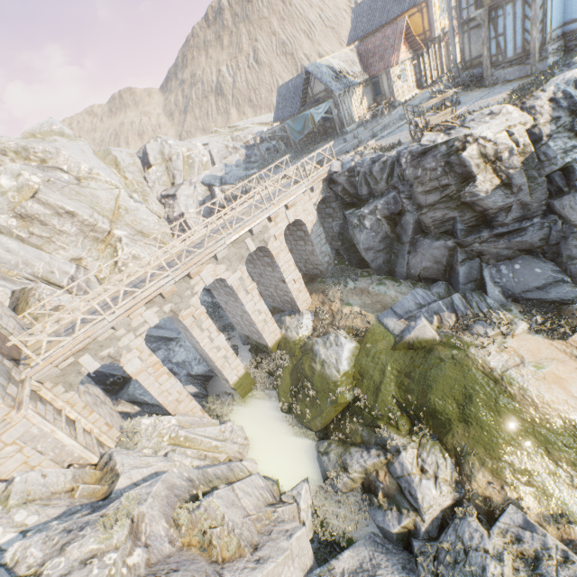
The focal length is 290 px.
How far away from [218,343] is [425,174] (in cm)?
1295

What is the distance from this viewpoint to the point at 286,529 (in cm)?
858

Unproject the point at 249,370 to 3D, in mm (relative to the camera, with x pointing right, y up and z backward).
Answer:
(-2455, -5165, -18062)

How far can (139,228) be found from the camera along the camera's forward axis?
27.5 meters

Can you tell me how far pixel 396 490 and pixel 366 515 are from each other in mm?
1361

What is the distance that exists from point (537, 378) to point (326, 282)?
11091 mm

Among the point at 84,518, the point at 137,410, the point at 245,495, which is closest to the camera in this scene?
the point at 84,518

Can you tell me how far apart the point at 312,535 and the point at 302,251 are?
577 inches

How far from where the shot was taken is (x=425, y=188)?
44.4ft

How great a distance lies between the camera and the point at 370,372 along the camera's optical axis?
1339 centimetres

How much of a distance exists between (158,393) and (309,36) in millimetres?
98096

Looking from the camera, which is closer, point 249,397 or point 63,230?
point 249,397

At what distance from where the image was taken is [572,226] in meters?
11.9

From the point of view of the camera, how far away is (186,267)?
13.1 meters

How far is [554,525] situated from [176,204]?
107 feet

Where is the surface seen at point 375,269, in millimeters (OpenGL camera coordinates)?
(5381, 1199, -17844)

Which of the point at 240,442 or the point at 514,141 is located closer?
the point at 514,141

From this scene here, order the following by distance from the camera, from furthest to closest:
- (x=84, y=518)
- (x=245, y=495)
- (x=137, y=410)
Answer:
(x=137, y=410)
(x=245, y=495)
(x=84, y=518)

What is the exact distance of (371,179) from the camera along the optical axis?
1574 centimetres

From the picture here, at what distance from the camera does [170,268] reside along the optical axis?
13969 millimetres

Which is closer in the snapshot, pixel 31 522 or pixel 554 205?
pixel 31 522

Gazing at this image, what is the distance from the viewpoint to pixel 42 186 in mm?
22688

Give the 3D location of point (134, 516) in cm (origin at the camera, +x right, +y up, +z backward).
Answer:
(-356, -527, -668)
